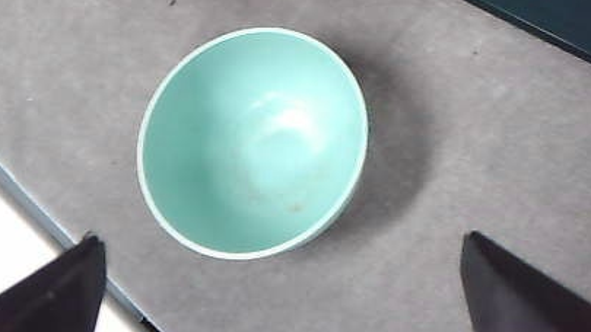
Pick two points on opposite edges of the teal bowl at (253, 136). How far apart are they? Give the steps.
Real span: about 12.1 cm
Edges: (252, 29), (252, 258)
Span in pixels = 258 - 29 = 229 px
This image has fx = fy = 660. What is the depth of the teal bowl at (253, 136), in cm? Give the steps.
Distance = focal length * real span / span in pixels = 660 * 12.1 / 229 = 34.9 cm
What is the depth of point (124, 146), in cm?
41.0
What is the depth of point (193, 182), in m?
0.358
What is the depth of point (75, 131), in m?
0.424
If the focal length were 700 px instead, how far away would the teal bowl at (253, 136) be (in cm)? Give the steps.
Distance = focal length * real span / span in pixels = 700 * 12.1 / 229 = 37.0 cm
